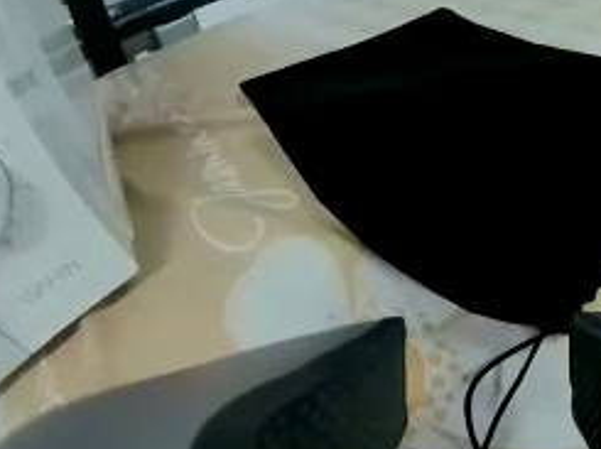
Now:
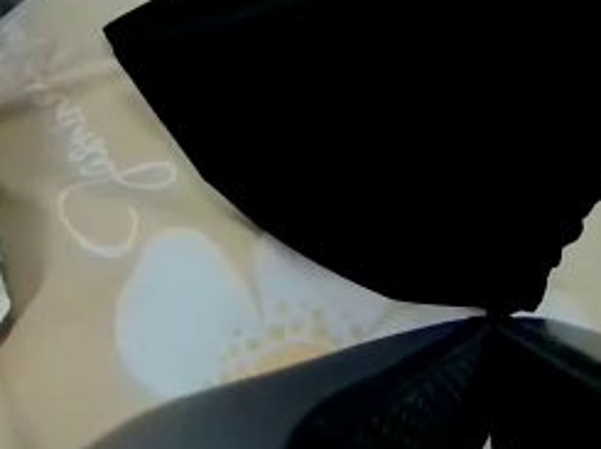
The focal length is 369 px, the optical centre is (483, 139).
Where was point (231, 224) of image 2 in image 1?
[342, 241]
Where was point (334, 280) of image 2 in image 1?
[416, 288]
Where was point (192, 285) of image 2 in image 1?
[301, 280]
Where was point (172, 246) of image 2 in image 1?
[289, 250]
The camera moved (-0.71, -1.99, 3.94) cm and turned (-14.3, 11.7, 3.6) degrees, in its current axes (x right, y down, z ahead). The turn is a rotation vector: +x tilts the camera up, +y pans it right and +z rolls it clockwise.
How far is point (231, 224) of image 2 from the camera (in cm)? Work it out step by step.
Same point in image 1: (342, 241)
Lens distortion: too large to triangulate
Estimated depth ≈ 12.8 cm
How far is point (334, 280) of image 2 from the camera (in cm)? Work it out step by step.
Same point in image 1: (416, 288)
Lens distortion: too large to triangulate
Estimated depth ≈ 12.0 cm
